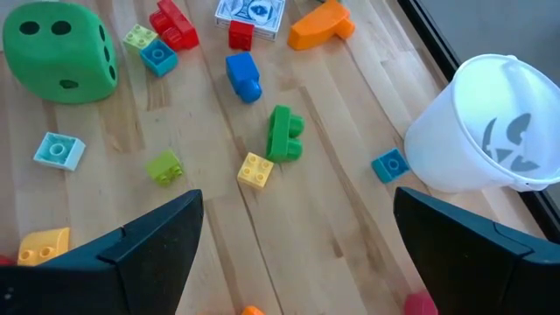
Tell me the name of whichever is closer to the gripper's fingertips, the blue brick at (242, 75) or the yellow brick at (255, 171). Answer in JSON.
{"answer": "yellow brick"}
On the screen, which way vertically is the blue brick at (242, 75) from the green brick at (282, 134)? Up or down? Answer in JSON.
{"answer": "up"}
